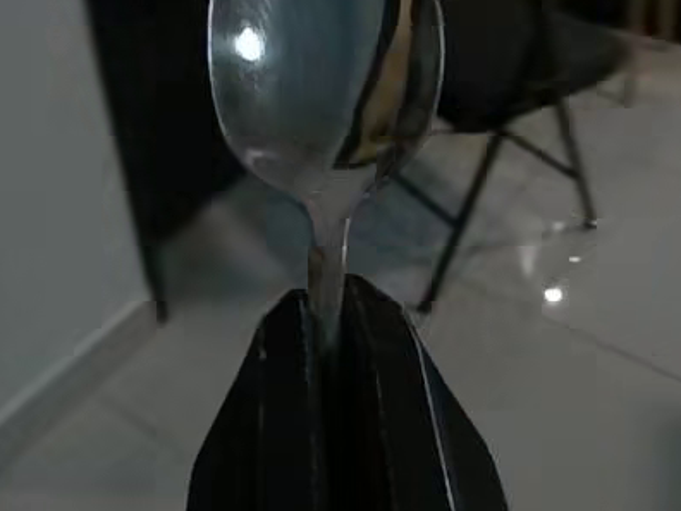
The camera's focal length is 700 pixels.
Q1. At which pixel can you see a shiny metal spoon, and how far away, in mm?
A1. column 322, row 11, 112 mm

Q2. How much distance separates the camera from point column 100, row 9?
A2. ~807 mm

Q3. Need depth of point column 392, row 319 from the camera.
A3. ~91 mm

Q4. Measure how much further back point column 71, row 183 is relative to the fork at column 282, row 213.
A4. I can't see the fork here.

